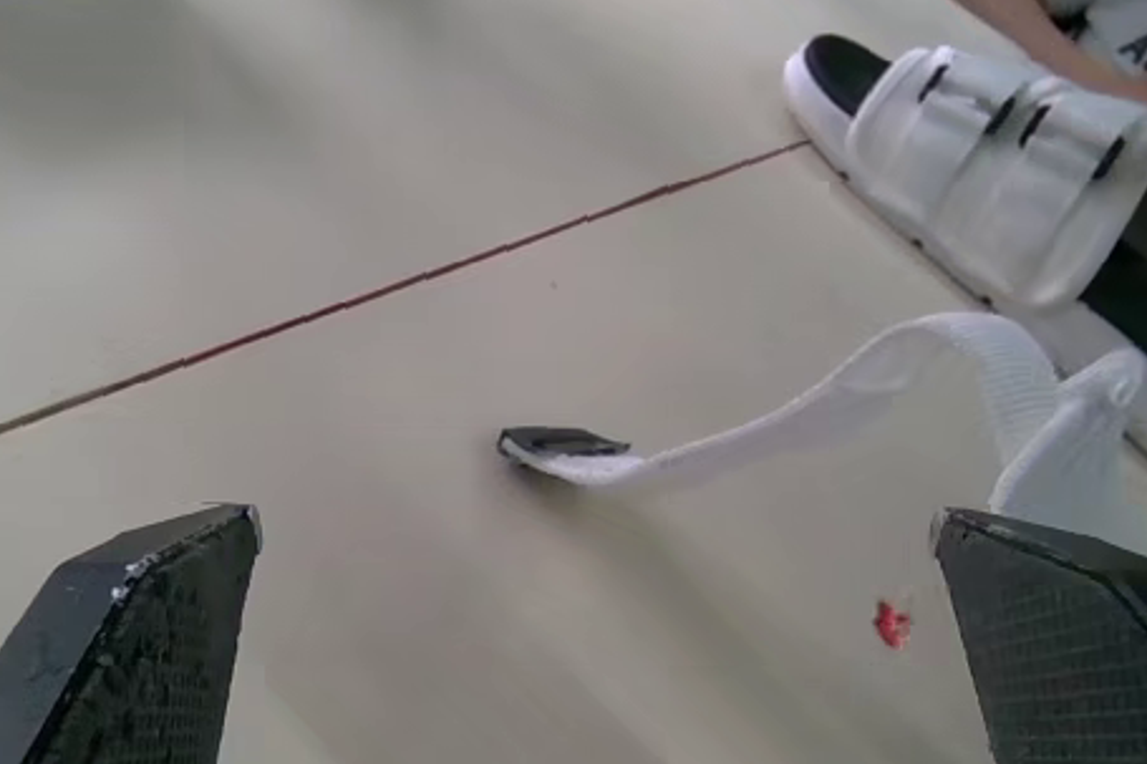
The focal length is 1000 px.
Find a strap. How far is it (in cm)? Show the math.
Position in the image: (941, 99)
Edges: (882, 79), (973, 151)
Apparent size = √((973 - 882)² + (151 - 79)²) = 116 px
True size ≈ 4.5 cm
Distance = focal length × true size / apparent size = 1000 × 4.5 / 116 = 38.8 cm
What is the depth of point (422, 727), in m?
0.17
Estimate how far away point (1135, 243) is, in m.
0.39
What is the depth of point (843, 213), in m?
0.38
